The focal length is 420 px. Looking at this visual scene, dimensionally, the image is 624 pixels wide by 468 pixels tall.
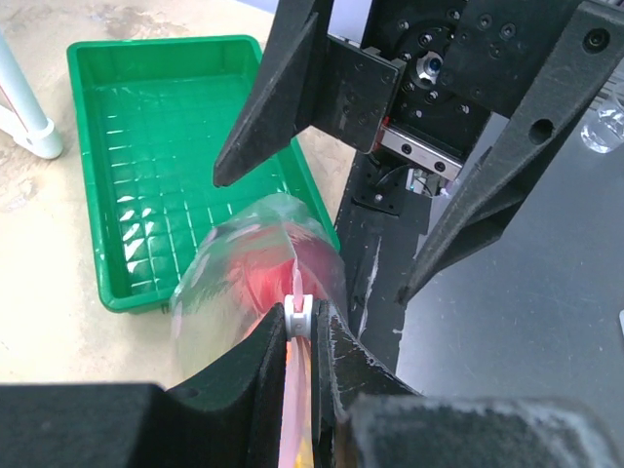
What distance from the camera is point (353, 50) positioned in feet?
0.659

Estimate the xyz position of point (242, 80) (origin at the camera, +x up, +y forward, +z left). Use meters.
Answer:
(0.233, 0.641, 0.105)

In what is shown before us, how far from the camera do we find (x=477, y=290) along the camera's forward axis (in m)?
0.537

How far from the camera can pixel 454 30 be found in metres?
0.187

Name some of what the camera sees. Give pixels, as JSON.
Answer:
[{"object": "zip-top bag", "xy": [231, 269]}]

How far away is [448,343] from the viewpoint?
493 mm

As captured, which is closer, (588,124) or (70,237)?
(70,237)

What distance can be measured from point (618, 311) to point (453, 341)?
0.268 m

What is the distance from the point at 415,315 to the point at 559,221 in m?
0.304

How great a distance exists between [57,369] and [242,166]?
0.348 metres

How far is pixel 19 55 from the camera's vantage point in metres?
0.594

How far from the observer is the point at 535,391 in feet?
1.589

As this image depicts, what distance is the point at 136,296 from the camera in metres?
0.398

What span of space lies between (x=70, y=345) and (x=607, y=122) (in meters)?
0.861

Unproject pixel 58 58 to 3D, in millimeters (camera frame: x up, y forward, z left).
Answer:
(247, 603, 358)

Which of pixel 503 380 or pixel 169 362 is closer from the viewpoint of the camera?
pixel 169 362

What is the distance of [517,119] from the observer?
0.151 meters

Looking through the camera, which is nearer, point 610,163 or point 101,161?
point 101,161
